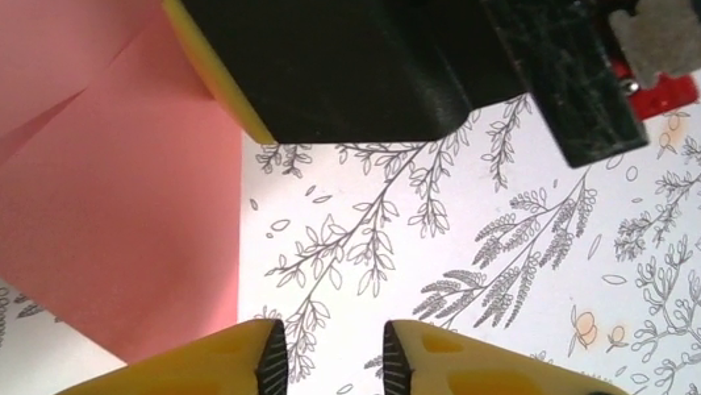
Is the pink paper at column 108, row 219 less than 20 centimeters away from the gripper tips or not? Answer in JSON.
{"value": true}
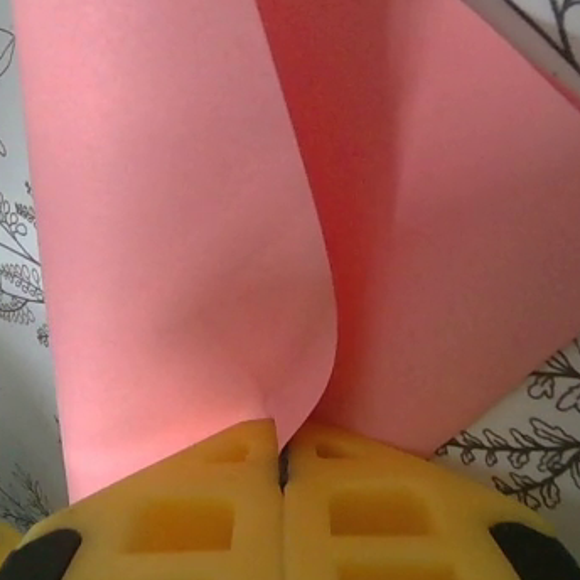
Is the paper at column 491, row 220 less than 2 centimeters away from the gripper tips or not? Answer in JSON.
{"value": false}
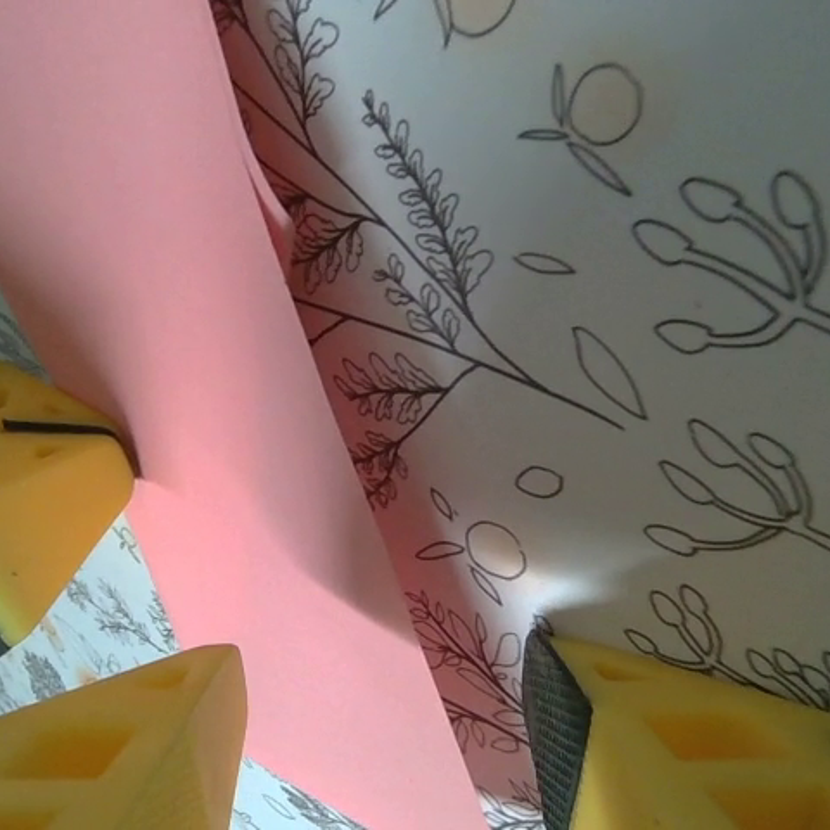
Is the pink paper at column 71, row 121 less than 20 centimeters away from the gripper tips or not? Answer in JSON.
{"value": true}
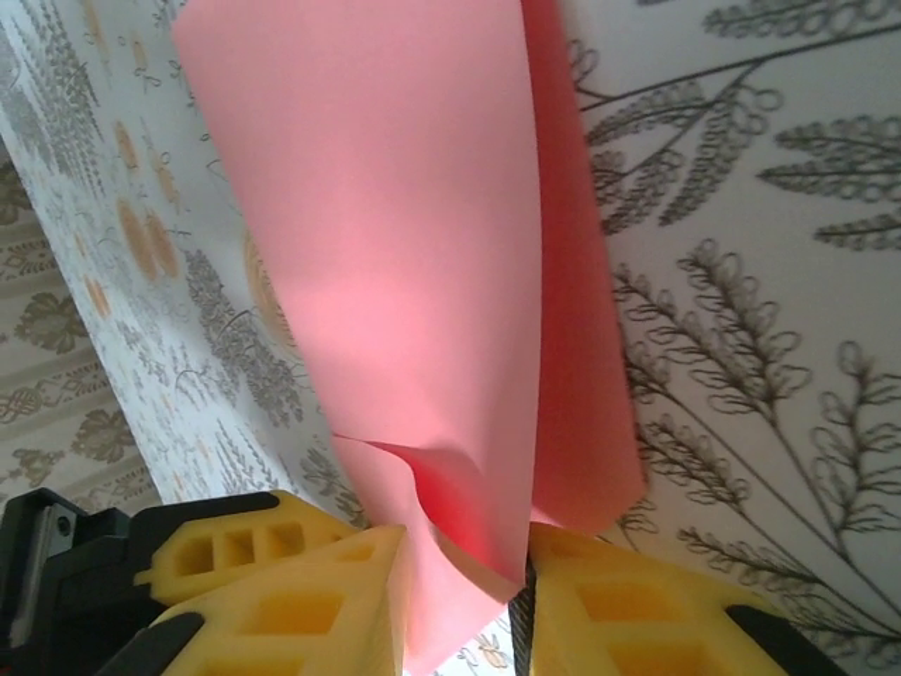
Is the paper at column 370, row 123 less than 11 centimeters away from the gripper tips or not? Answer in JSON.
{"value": true}
